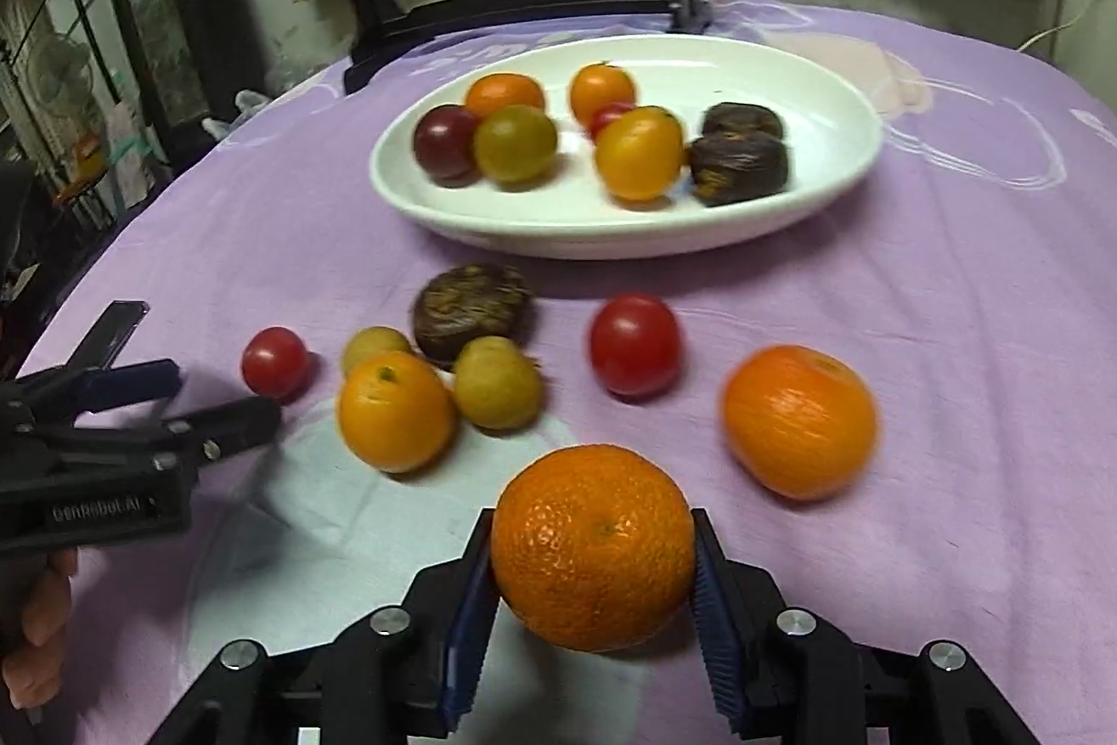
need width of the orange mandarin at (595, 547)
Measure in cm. Something like 4.1cm.
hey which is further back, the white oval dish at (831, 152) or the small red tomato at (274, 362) The white oval dish is deeper.
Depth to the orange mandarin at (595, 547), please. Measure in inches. The camera is 3.7in from the orange mandarin at (595, 547).
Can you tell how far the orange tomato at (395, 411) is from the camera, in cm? Somewhere near 13.2cm.
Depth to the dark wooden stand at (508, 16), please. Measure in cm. 40.8cm from the camera.
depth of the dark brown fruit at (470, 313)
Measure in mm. I'd say 163mm.
